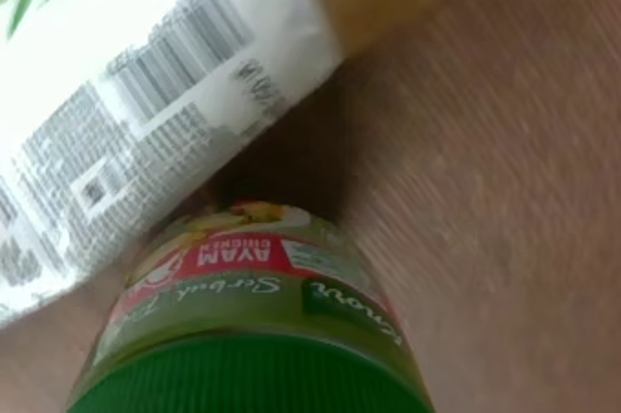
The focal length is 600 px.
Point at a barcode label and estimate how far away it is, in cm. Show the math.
Location: (201, 39)
Edges: (121, 95), (233, 8)
Size in the image = √((233 − 121)² + (95 − 8)²) = 142 px
Physical size ≈ 2.7 cm
Depth = focal length × physical size ÷ size in the image = 600 × 2.7 ÷ 142 = 11.4 cm
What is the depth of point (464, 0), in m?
0.147
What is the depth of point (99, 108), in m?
0.118
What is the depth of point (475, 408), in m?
0.199
